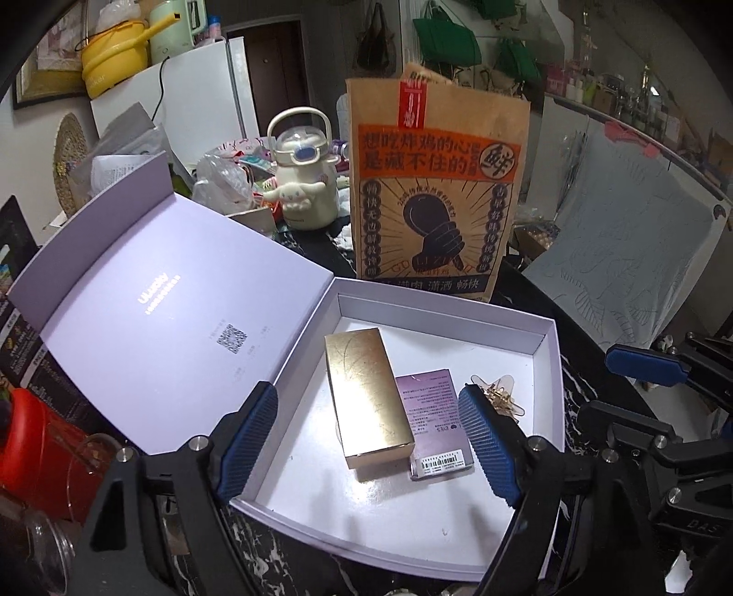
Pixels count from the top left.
Would the spot at 491,473 be more than 20 cm from the camera in this shot? Reply YES or NO.
=> NO
Camera distance of the spot at 449,334? In centimetres, please.
=> 27.6 cm
the depth at the spot at 401,500? In centimetres, please.
=> 18.0 cm
Please tell me the depth of the spot at 333,320 as seen from the camera. In centimetres, please.
=> 28.8 cm
Does the gap between the lens and the spot at 522,135 exceed 8 cm? Reply YES or NO.
=> YES
what depth is the spot at 418,145 at
In centimetres, please.
=> 18.5 cm
Judging from the image, how far is the spot at 449,334 from the spot at 491,473? In centimetres, please.
=> 20.8 cm
How far does the spot at 384,85 sit from the spot at 418,145? In centimetres, please.
=> 5.4 cm
